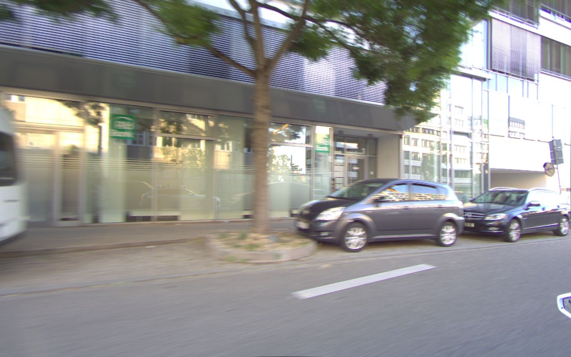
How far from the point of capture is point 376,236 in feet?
21.3

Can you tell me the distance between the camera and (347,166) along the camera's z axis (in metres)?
16.5

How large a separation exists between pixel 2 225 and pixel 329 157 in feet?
30.9

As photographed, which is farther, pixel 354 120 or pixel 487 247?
pixel 354 120

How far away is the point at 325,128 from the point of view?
11.8m

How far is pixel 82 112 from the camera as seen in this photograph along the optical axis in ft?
27.2

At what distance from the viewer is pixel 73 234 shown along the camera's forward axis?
279 inches

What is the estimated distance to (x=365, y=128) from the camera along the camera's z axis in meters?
12.2

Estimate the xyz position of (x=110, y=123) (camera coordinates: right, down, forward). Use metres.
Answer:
(-5.20, -1.60, 8.60)

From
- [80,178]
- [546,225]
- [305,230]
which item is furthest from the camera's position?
[546,225]

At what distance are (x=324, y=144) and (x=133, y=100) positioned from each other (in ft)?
22.0

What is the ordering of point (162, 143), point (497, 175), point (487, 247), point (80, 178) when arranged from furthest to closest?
point (497, 175)
point (162, 143)
point (80, 178)
point (487, 247)

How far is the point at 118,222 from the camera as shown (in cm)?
862

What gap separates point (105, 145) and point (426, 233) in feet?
30.5

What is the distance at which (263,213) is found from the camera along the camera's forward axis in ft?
20.5

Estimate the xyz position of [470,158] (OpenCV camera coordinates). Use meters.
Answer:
(9.15, -1.06, 14.68)

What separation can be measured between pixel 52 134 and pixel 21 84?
53.6 inches

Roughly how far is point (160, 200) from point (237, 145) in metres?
3.10

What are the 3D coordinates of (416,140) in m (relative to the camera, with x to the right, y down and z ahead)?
(6.56, -1.94, 14.88)

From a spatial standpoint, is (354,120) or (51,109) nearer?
(51,109)

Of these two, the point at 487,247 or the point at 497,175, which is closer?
the point at 487,247

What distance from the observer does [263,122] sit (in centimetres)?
632

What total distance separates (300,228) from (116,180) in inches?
230
